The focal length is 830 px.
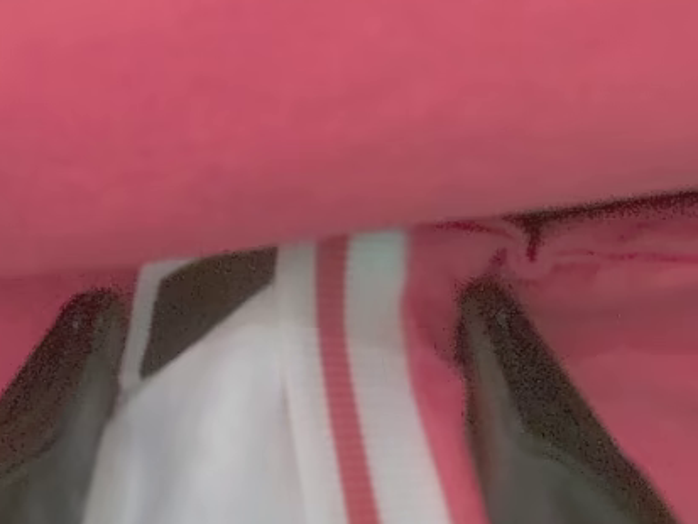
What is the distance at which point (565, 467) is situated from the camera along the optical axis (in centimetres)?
8.0

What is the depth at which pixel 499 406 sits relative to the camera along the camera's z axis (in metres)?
0.086

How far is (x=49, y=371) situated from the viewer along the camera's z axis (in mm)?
87

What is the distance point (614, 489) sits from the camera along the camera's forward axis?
78 millimetres
